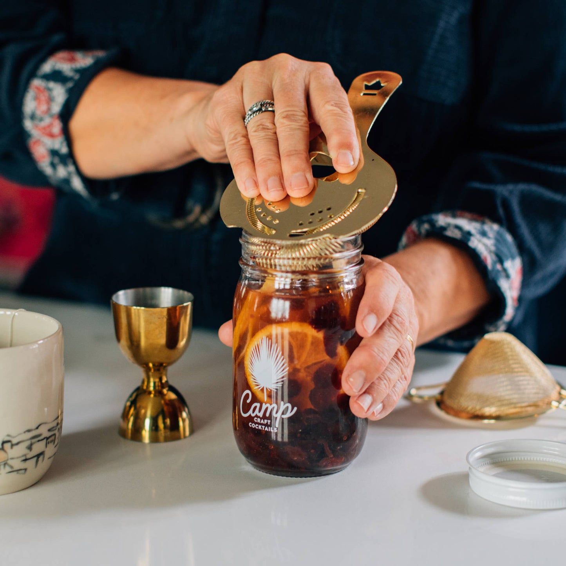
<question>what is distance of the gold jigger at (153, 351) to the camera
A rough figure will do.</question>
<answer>61cm.</answer>
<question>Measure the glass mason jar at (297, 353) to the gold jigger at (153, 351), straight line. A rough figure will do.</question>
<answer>11cm.</answer>
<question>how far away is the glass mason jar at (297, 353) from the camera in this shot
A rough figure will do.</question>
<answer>54cm.</answer>
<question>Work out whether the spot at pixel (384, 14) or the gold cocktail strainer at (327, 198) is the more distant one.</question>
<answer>The spot at pixel (384, 14).</answer>
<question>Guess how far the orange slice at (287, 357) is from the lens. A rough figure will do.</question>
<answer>54cm.</answer>
